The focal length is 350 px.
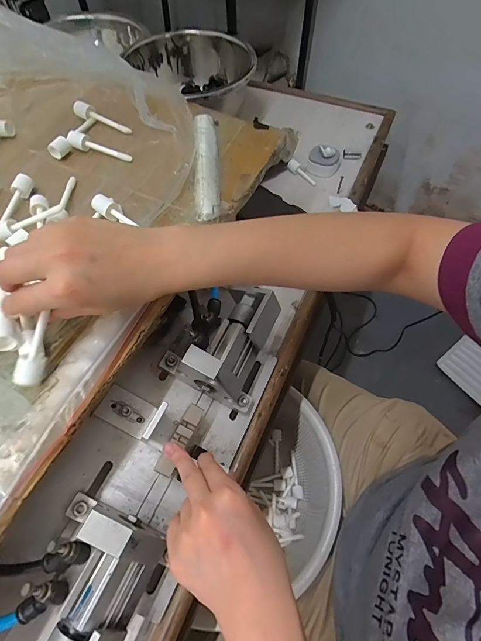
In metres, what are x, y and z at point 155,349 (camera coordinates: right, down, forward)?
(-0.096, 0.033, 0.393)

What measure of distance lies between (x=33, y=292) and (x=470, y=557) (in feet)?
1.077

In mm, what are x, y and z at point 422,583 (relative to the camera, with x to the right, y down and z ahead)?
(127, 184, 242)

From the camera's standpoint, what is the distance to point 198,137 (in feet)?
1.372

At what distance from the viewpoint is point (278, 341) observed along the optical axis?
0.464 metres

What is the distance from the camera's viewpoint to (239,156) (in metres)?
0.421

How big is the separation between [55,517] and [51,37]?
47.4 centimetres

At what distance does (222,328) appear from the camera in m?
0.361

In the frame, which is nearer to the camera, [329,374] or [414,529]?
[414,529]

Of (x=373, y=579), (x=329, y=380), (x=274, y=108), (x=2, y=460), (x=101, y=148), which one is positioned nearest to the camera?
(x=2, y=460)

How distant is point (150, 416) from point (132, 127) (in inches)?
14.28

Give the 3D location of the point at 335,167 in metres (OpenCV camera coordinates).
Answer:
(0.176, -0.284, 0.643)

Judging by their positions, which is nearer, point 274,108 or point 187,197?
point 187,197

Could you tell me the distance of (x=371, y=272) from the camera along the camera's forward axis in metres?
0.285

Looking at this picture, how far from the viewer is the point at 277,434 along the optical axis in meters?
0.668

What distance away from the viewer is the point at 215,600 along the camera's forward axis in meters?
0.230

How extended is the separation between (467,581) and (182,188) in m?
0.412

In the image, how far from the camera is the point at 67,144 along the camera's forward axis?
1.382ft

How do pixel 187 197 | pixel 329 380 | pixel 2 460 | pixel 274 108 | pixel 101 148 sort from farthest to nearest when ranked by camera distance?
pixel 274 108 → pixel 329 380 → pixel 101 148 → pixel 187 197 → pixel 2 460

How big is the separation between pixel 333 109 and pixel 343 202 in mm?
324

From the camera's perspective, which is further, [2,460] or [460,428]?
[460,428]

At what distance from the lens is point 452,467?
0.256m

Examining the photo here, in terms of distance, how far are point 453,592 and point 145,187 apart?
44.3 centimetres
